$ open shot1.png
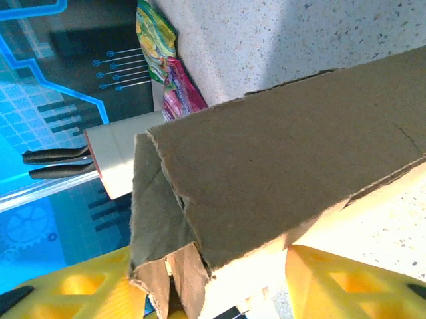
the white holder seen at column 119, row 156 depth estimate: 20.0 inches
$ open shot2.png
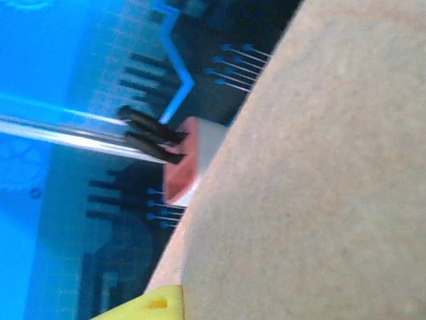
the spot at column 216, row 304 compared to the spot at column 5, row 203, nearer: The spot at column 216, row 304
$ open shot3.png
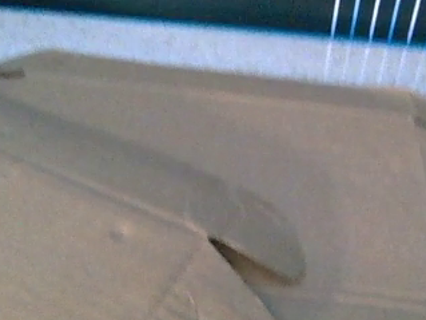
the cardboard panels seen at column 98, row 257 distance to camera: 8.8 inches
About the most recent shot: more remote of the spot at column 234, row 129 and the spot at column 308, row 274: The spot at column 234, row 129
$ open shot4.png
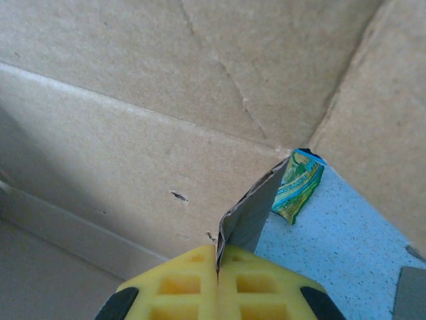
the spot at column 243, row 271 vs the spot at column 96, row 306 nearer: The spot at column 243, row 271
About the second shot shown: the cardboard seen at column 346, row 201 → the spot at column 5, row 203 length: 35.4 inches
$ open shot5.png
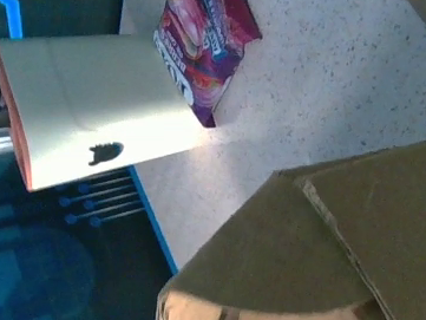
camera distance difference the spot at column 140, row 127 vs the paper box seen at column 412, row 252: 16.5 inches
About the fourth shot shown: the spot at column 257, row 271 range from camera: 2.8 inches
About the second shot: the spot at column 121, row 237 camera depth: 35.1 inches
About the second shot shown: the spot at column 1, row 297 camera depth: 27.9 inches
